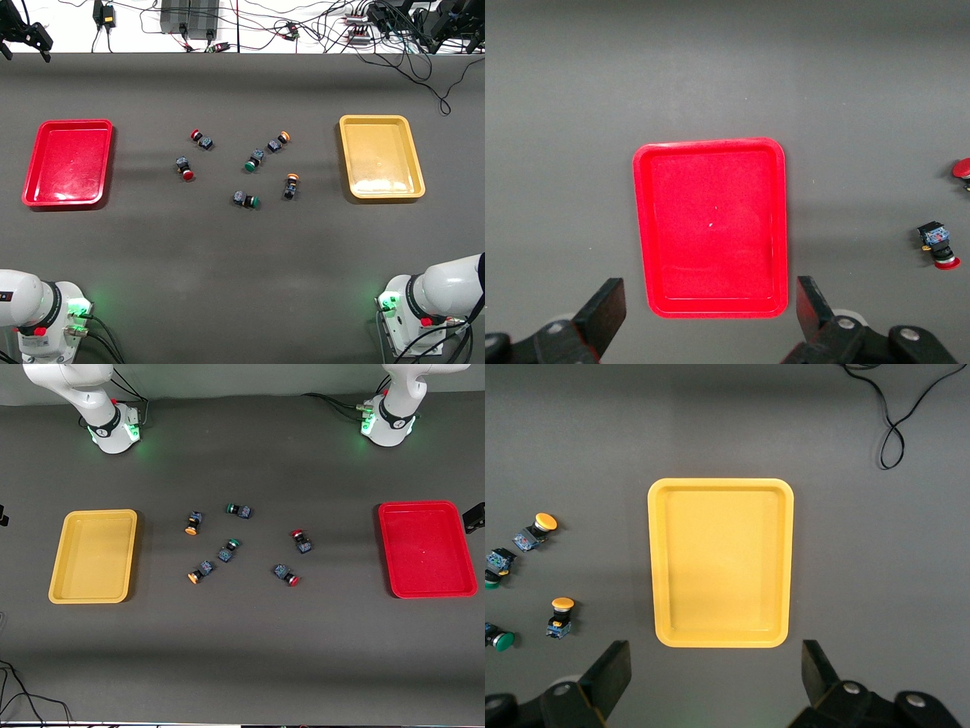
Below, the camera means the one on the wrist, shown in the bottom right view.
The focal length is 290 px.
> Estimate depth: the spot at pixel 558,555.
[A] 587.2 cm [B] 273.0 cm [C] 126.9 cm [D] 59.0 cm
D
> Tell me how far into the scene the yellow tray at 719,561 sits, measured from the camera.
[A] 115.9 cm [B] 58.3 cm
B
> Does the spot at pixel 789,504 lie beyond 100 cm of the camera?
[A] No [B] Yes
A
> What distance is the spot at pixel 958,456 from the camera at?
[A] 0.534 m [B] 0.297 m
A
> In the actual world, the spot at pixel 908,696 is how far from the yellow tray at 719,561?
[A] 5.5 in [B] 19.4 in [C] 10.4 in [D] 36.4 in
B
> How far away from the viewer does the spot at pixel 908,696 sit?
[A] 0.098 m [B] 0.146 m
A
